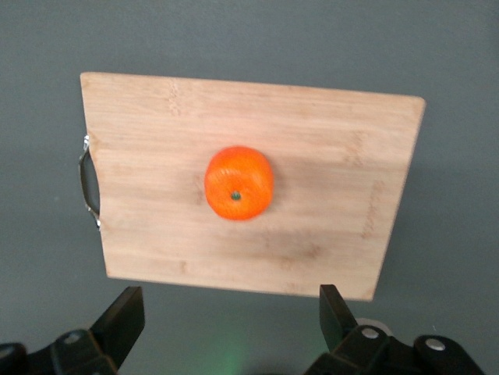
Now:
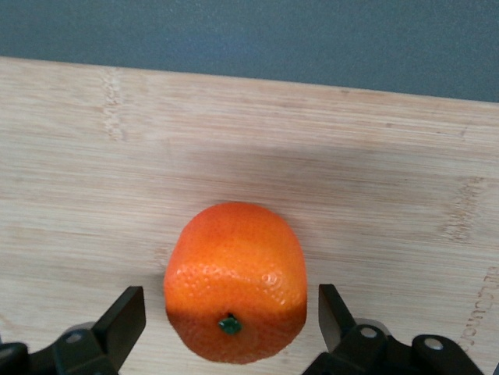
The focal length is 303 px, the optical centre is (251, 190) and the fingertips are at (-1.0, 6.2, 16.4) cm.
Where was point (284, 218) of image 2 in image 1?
[263, 154]
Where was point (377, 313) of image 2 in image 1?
[316, 211]
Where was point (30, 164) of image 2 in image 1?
[128, 129]
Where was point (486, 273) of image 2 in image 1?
[372, 184]
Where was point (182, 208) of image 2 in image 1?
[208, 151]
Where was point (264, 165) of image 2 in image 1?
[251, 126]
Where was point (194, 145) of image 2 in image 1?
[215, 117]
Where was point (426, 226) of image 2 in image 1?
[338, 158]
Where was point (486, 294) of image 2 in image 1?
[375, 197]
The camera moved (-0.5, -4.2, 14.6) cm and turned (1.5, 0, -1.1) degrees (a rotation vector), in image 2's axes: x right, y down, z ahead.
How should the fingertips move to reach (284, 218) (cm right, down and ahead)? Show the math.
In image 1: (263, 154)
Lens distortion: small
Corrected for the turn = (263, 154) rotated by (-1.5, 0, 1.1) degrees = (264, 162)
Parallax in y = 162 - 218 = -56 px
Pixels from centre = 162 - 190 = -28 px
Depth = (focal length * move down - pixels from centre * move ahead) / parallax = (303 * (-4.2) - (-28) * 14.6) / (-56) = (-1272.6 - (-408.8)) / (-56) = -863.8 / (-56) = 15.4 cm
Right of the camera = (x - centre x) * depth / focal length = (284 - 251) * 15.4 / 303 = 1.7 cm
Down from the camera = (y - centre y) * depth / focal length = (218 - 190) * 15.4 / 303 = 1.4 cm
Offset = (right, down, depth) - fingertips = (1.7, 1.4, 15.4) - (-1.0, 6.2, 16.4) = (2.7, -4.8, -1.0) cm
Between the fingers? no
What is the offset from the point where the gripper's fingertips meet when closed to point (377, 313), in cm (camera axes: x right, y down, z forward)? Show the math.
In image 1: (316, 211)
Lens distortion: small
Corrected for the turn = (316, 211) rotated by (-1.5, 0, 1.1) degrees = (316, 220)
Parallax in y = 220 - 313 = -93 px
Pixels from centre = 220 - 190 = 30 px
Depth = (focal length * move down - pixels from centre * move ahead) / parallax = (303 * (-4.2) - 30 * 14.6) / (-93) = (-1272.6 - 438) / (-93) = -1710.6 / (-93) = 18.4 cm
Right of the camera = (x - centre x) * depth / focal length = (377 - 251) * 18.4 / 303 = 7.7 cm
Down from the camera = (y - centre y) * depth / focal length = (313 - 190) * 18.4 / 303 = 7.5 cm
Offset = (right, down, depth) - fingertips = (7.7, 7.5, 18.4) - (-1.0, 6.2, 16.4) = (8.7, 1.3, 2.0) cm
Between the fingers? no
